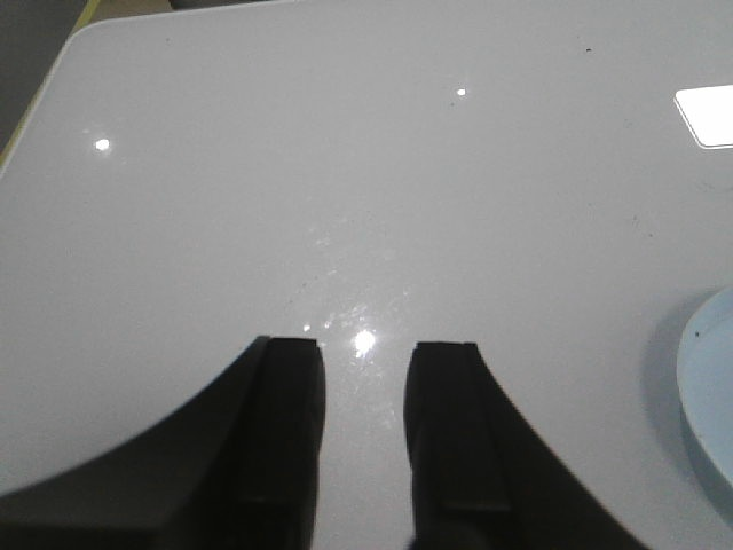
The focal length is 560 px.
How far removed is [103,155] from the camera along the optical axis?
0.582 metres

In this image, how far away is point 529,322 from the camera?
1.350 ft

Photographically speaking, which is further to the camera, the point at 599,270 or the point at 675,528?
the point at 599,270

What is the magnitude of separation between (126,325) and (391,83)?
360mm

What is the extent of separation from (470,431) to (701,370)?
0.357 metres

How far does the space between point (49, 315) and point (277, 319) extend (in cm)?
19.1

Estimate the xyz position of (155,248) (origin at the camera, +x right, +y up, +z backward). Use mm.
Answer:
(-187, 1, -496)

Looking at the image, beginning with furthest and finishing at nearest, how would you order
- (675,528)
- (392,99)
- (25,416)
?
(392,99) > (25,416) > (675,528)

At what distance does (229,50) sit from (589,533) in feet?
2.283

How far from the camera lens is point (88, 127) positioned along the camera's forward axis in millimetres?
613

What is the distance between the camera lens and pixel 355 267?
460 millimetres

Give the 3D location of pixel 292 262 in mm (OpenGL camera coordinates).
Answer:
(-63, -11, -469)

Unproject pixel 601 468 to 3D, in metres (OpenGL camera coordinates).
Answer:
(0.143, -0.133, -0.346)

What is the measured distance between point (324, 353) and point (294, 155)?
22.2cm

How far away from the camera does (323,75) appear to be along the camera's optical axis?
629 mm

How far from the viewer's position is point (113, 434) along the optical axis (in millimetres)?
392

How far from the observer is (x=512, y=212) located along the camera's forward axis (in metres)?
0.478

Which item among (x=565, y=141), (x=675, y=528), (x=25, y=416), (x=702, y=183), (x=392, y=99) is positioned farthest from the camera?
(x=392, y=99)

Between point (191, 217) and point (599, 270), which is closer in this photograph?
point (599, 270)

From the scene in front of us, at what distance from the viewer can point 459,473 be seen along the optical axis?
0.078 meters

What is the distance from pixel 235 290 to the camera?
0.458 m

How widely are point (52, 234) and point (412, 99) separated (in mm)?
372

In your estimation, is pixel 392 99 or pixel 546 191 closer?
pixel 546 191
